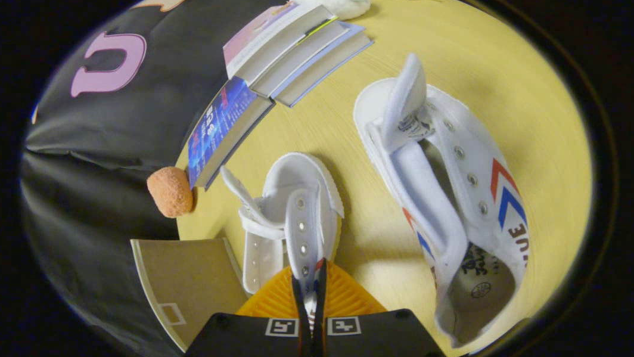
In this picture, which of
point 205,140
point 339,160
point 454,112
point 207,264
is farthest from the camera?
point 205,140

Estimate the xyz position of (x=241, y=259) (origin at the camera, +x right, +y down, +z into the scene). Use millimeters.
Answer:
(-126, 154, 282)

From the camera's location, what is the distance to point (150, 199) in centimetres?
57.9

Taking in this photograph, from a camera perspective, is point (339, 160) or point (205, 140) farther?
point (205, 140)

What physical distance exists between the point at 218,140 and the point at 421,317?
40.5cm

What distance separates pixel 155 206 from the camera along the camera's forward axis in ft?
1.915

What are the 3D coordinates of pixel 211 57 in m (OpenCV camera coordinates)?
(-0.306, -0.423, 0.408)

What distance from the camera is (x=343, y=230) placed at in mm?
190

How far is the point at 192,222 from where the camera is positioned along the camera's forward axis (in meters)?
0.432

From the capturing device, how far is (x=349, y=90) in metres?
0.209

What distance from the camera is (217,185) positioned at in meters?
0.355

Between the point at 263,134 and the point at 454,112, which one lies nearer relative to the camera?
the point at 454,112

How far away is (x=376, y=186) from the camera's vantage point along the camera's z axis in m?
0.178

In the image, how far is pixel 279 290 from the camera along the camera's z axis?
9.6 cm

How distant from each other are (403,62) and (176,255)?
0.417 m

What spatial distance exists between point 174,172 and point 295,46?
44.7cm

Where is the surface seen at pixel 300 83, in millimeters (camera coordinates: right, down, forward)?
(-20, -144, 229)

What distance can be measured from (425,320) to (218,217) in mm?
385

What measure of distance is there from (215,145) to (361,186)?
0.264m

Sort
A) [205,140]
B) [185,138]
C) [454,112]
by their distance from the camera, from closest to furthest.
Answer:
[454,112] < [205,140] < [185,138]

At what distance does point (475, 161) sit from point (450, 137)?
0.87 inches

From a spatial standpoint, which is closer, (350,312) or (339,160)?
(350,312)

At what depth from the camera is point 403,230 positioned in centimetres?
15.6
